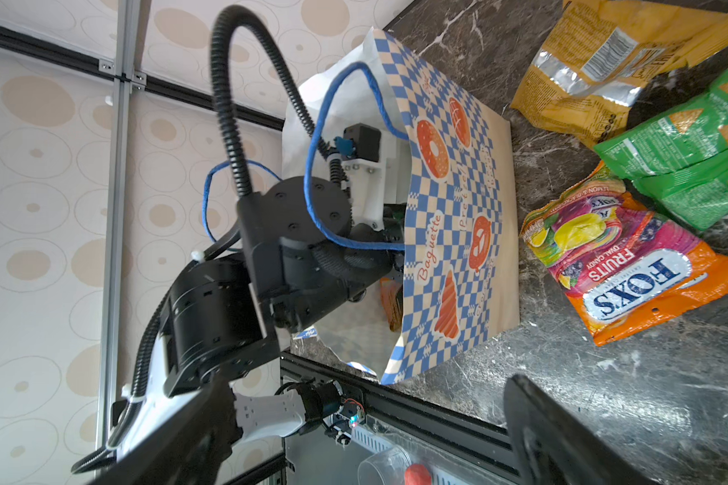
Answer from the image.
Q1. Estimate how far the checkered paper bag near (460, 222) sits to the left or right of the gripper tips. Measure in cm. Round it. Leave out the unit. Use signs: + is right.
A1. 8

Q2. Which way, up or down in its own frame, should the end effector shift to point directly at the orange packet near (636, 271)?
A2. down

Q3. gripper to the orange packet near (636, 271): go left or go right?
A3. right

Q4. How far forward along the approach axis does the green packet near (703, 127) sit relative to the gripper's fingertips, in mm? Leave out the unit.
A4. 184

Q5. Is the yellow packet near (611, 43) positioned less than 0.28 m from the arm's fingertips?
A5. No

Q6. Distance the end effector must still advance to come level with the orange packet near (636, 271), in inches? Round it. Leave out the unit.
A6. 7

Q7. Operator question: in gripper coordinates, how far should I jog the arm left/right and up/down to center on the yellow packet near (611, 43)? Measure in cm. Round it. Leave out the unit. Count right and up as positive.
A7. (26, 12)

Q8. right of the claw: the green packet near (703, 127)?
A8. Yes

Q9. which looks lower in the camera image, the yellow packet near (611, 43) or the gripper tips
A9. The gripper tips

